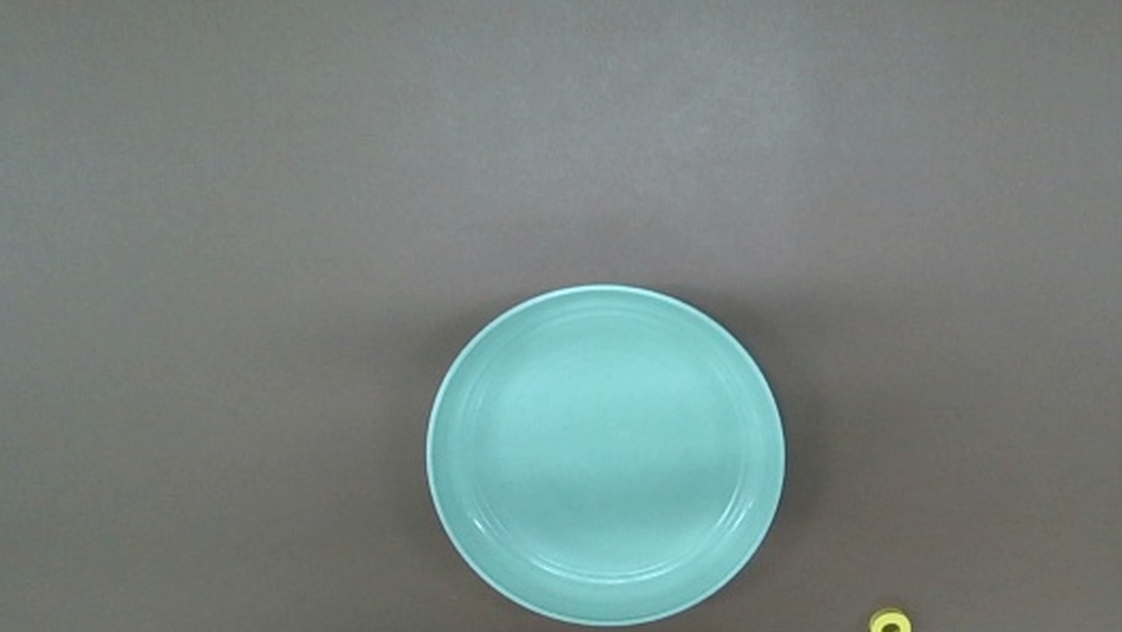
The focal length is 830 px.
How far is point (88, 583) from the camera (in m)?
0.504
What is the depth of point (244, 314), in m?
0.462
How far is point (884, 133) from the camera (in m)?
0.440
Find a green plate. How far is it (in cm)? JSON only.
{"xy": [608, 447], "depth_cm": 48.0}
